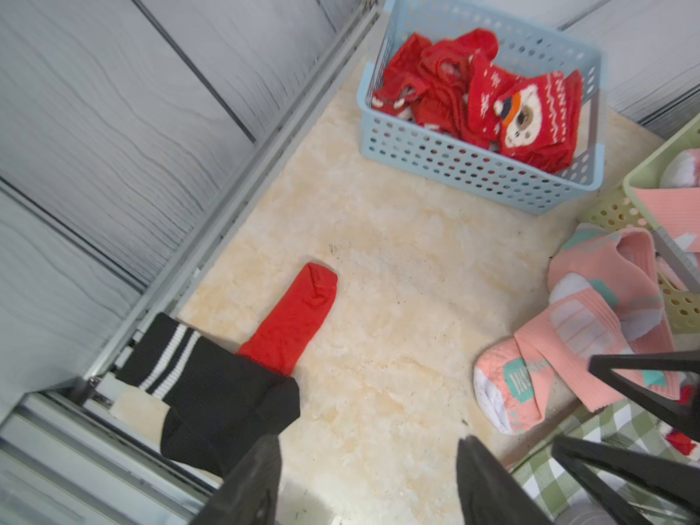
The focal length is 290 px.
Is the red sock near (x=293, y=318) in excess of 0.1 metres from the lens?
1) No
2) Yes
2
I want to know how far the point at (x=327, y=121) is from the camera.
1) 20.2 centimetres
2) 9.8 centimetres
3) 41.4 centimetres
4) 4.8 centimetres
3
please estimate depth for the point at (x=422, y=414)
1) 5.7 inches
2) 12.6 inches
2
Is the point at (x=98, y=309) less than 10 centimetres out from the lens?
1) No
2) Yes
1
